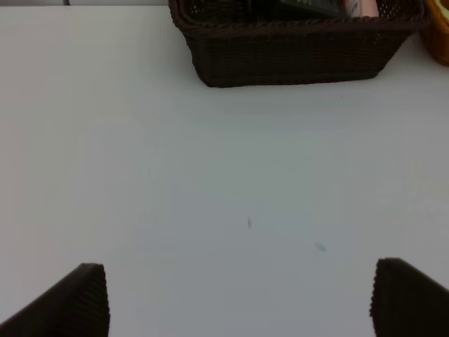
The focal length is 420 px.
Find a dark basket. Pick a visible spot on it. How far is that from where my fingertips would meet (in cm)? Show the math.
Where the fingertips would meet: at (239, 275), depth ≈ 12.4 cm
Dark basket: at (295, 56), depth ≈ 50.1 cm
Ahead = object depth − fingertip depth = 50.1 − 12.4 = 37.7 cm
Right of the fingertips ≈ 7.5 cm
Down from the fingertips ≈ -16.5 cm
Straight-line distance = √(ahead² + right² + down²) = √(37.7² + 7.5² + (-16.5)²) = 41.8 cm
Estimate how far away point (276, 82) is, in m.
0.539
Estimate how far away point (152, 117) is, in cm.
49.9
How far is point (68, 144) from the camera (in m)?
0.468
